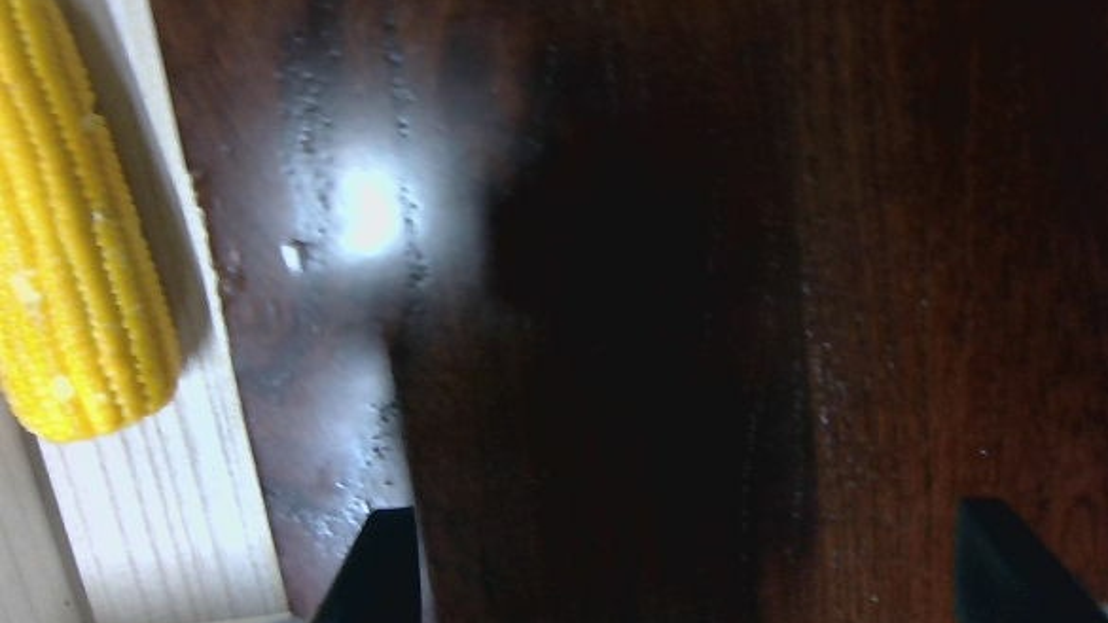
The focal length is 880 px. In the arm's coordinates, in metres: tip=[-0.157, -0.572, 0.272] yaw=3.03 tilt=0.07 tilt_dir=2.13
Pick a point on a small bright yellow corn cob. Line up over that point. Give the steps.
Small bright yellow corn cob: at (86, 260)
Where the gripper would land: (649, 385)
Offset right in the picture: about -0.166 m
Offset up in the picture: about 0.027 m
Picture right, in the arm's axes = (cos(yaw), sin(yaw)) = (cos(3.03), sin(3.03)) = (-0.994, 0.111)
Picture up, in the arm's axes = (-sin(yaw), cos(yaw)) = (-0.111, -0.994)
Move = offset right * picture right + offset up * picture up = -0.166 * (-0.994, 0.111) + 0.027 * (-0.111, -0.994) = (0.162, -0.045) m
Goal = tip + move = (-0.157, -0.572) + (0.162, -0.045) = (0.005, -0.617) m
Length of the move = sqrt(0.162^2 + (-0.045)^2) = 0.168 m
Lined up already (within 0.02 m)? 0.168 >= 0.02, so no
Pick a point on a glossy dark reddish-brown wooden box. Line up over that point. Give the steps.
Glossy dark reddish-brown wooden box: at (756, 131)
Where the gripper would land: (649, 385)
Offset right in the picture: about 0.027 m
Offset up in the picture: about 0.065 m
Picture right, in the arm's axes = (cos(yaw), sin(yaw)) = (cos(3.03), sin(3.03)) = (-0.994, 0.111)
Picture up, in the arm's axes = (-sin(yaw), cos(yaw)) = (-0.111, -0.994)
Move = offset right * picture right + offset up * picture up = 0.027 * (-0.994, 0.111) + 0.065 * (-0.111, -0.994) = (-0.034, -0.062) m
Goal = tip + move = (-0.157, -0.572) + (-0.034, -0.062) = (-0.191, -0.634) m
Length of the move = sqrt((-0.034)^2 + (-0.062)^2) = 0.071 m
Lined up already (within 0.02 m)? 0.071 >= 0.02, so no
